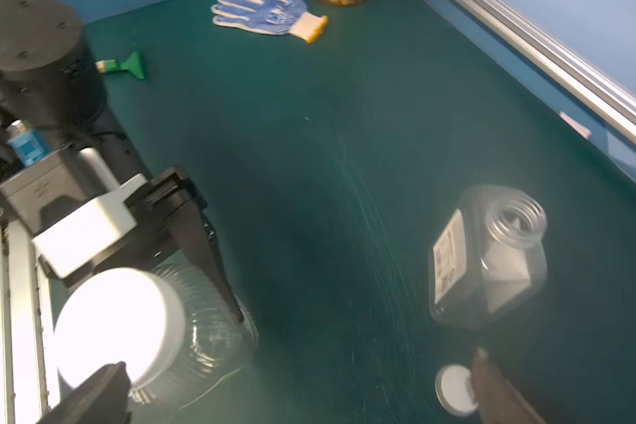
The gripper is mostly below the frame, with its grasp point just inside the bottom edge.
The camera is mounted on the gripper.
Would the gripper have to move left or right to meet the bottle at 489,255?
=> Right
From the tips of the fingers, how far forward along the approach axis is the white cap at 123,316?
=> 3.5 centimetres
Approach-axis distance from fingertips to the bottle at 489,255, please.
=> 17.3 centimetres
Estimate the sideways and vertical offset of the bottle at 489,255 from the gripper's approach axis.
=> Right: 14.6 centimetres, then down: 9.4 centimetres
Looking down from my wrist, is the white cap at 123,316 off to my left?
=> Yes
